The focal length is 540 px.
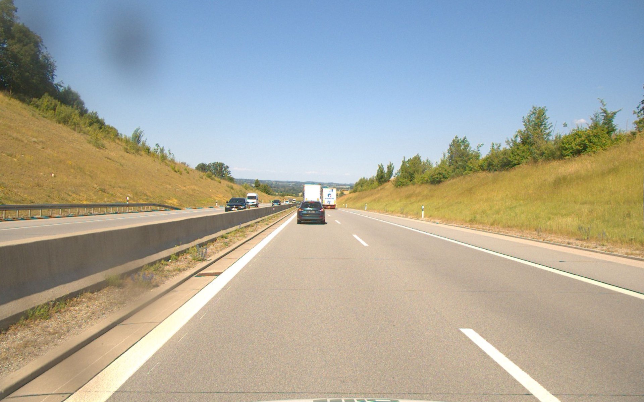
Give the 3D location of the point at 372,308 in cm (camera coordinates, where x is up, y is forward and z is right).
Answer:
(-151, 776, 64)

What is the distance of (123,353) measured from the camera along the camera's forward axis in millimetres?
5501

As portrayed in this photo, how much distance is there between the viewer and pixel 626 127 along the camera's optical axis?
43.1 m

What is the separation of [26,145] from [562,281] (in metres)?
58.4

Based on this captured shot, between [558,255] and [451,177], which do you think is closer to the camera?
[558,255]

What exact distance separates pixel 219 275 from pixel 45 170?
45078 mm

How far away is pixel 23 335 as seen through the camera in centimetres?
580

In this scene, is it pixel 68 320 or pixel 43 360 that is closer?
pixel 43 360

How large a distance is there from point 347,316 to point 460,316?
153 cm

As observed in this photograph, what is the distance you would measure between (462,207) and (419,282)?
35857mm

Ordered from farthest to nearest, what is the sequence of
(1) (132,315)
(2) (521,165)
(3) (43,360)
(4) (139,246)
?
(2) (521,165)
(4) (139,246)
(1) (132,315)
(3) (43,360)

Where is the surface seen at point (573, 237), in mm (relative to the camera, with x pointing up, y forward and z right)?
(-1557, 22421, 10186)

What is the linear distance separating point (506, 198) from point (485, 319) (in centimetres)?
3323

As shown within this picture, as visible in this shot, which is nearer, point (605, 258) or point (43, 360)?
point (43, 360)

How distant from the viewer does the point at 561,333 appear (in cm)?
639

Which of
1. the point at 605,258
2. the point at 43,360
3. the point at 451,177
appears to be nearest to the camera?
the point at 43,360

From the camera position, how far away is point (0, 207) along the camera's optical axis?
94.2ft

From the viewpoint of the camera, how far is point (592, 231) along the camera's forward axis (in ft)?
70.6

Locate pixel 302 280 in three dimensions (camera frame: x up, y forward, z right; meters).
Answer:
(-1.50, 10.27, -0.47)

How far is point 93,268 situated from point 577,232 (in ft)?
65.4

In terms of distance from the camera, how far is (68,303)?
726 cm

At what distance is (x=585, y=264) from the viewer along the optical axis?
44.8ft

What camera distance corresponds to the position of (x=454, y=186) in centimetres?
6302
